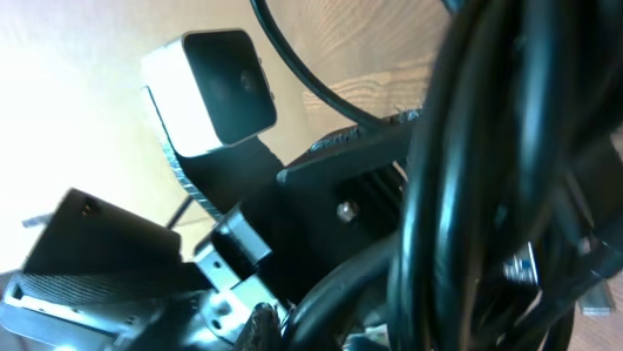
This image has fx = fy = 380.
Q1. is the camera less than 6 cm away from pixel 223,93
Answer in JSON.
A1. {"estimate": false}

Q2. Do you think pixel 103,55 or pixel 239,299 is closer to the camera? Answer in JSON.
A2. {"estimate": "pixel 239,299"}

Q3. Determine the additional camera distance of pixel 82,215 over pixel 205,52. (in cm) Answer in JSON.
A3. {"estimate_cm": 2.4}

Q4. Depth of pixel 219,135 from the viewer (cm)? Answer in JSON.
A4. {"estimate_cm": 13.8}

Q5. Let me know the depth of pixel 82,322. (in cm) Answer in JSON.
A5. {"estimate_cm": 16.6}

